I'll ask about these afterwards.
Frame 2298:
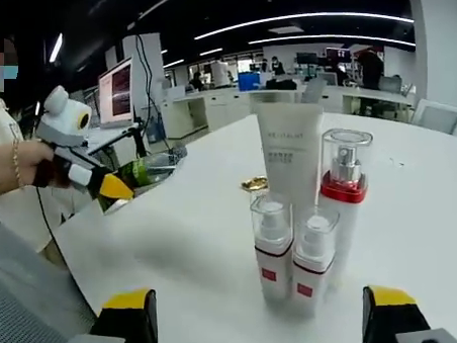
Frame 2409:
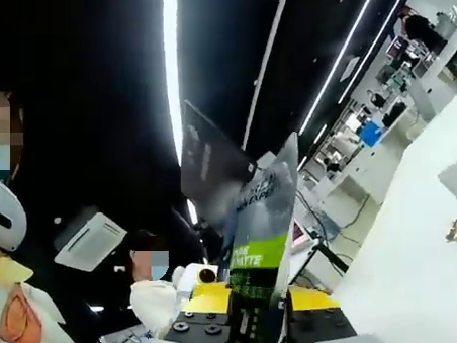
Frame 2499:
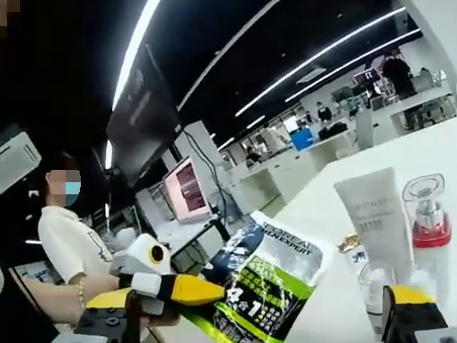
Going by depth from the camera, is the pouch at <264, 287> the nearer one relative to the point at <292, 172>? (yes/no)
yes
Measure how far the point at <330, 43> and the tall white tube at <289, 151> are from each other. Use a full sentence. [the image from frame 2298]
The straight-line distance between the point at <330, 43> and the tall white tube at <289, 151> is 6.348 m.
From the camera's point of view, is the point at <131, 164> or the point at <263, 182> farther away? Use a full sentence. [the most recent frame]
Checking the point at <263, 182> against the point at <131, 164>, the farther from the camera turns out to be the point at <263, 182>.
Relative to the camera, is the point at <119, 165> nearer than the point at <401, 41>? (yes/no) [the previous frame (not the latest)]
yes
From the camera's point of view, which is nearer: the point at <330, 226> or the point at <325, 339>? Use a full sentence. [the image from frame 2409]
Checking the point at <330, 226> against the point at <325, 339>, the one with less depth is the point at <325, 339>.
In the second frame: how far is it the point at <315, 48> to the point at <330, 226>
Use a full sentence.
A string stretched from the point at <315, 48> to the point at <330, 226> would measure 3.445 m.
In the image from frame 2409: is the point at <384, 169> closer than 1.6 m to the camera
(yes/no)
no
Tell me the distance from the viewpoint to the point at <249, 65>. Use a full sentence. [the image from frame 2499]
From the lens, the point at <249, 65> is about 3.847 m away.
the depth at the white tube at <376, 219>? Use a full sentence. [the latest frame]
The camera is separated from the white tube at <376, 219> by 0.150 m.
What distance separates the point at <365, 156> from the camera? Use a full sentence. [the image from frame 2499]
The camera is separated from the point at <365, 156> by 0.867 m.
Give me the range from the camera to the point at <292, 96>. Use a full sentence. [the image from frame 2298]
Along the camera's viewing axis, the point at <292, 96> is 2.536 m out.
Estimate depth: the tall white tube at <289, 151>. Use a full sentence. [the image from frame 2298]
The tall white tube at <289, 151> lies at roughly 0.177 m from the camera.
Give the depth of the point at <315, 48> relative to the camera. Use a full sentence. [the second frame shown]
The camera is separated from the point at <315, 48> by 3.395 m.
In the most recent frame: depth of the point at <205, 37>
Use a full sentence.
From where the picture was taken, the point at <205, 37> is about 2.514 m away.
